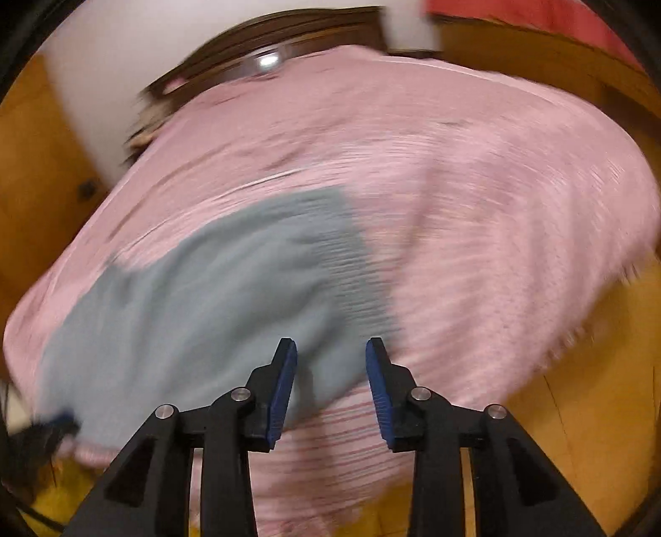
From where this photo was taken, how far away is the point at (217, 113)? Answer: The point at (217, 113) appears at a camera distance of 87.8 centimetres.
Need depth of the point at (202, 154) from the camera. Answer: The distance from the camera to the point at (202, 154) is 39.7 centimetres.
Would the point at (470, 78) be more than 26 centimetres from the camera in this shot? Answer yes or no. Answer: yes
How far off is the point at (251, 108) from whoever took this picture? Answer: The depth of the point at (251, 108) is 63.3 centimetres.
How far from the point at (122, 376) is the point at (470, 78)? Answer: distance from the point at (470, 78) to the point at (122, 376) is roughly 79.6 centimetres
